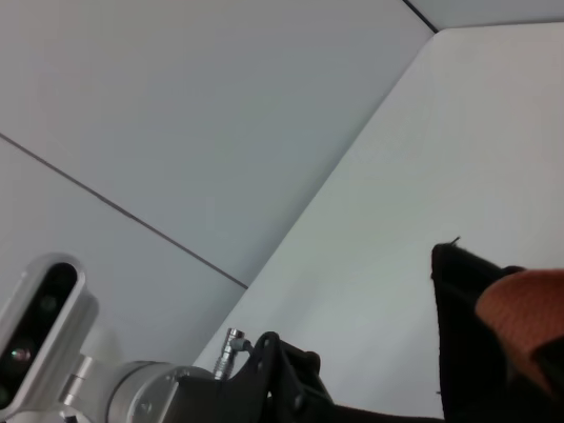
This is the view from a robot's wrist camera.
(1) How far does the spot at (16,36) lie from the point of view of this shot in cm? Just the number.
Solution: 68.2
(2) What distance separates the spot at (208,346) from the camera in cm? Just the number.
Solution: 80.1
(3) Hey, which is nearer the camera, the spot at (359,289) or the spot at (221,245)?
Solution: spot at (359,289)
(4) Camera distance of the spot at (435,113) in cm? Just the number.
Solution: 69.1
